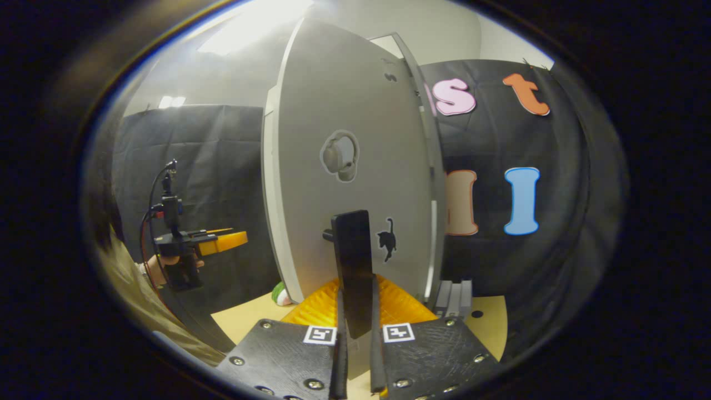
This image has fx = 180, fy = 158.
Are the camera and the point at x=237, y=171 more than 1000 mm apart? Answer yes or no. No.
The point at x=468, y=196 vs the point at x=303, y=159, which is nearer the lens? The point at x=303, y=159.
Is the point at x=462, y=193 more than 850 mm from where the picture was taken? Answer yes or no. No.
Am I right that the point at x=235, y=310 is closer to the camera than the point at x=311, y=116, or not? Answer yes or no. No.
